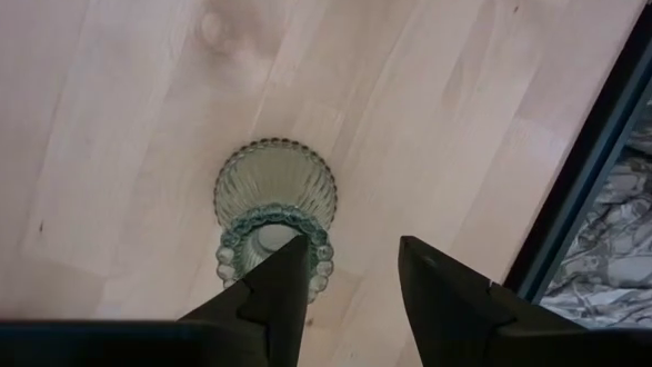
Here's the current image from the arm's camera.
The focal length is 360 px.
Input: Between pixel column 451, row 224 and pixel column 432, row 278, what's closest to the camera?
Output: pixel column 432, row 278
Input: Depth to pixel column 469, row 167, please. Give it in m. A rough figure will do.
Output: 0.22
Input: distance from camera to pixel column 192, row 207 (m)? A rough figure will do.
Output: 0.20
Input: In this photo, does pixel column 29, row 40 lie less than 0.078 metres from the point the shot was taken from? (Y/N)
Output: N
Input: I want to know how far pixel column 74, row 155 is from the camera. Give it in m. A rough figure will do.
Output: 0.18
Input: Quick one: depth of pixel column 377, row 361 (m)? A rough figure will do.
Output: 0.24
